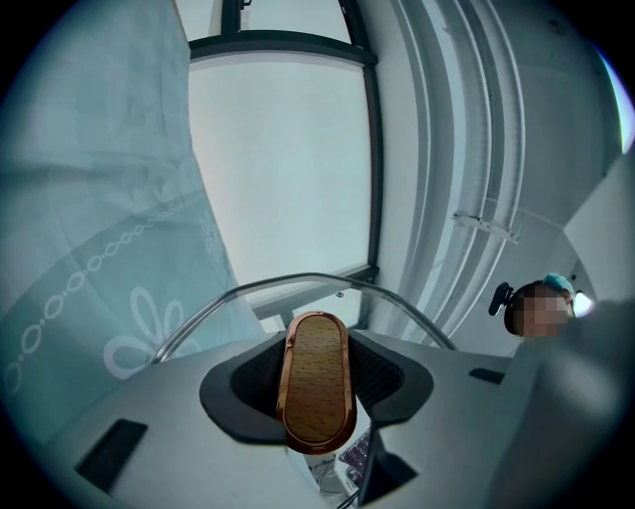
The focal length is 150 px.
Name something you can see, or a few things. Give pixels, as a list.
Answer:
- glass lid (295,288)

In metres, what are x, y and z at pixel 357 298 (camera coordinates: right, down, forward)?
(0.408, 0.451, 1.504)

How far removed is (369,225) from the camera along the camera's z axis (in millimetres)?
1223

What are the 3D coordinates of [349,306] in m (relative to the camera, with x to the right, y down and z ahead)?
(0.327, 0.536, 1.506)

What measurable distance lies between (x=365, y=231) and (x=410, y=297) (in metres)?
0.817

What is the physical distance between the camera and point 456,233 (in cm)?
80.1

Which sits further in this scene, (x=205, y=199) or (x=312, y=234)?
(x=312, y=234)

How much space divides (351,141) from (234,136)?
28.30 inches

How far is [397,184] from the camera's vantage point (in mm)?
925

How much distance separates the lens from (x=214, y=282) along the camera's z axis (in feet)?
1.158

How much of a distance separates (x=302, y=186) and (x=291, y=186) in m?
0.070

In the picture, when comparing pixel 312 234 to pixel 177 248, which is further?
pixel 312 234

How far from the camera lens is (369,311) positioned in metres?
1.635

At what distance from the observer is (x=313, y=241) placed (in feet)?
3.512

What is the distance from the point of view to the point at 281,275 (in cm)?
106.9

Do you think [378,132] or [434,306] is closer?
[378,132]

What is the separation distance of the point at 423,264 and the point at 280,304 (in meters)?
1.199

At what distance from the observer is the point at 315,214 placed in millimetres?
994
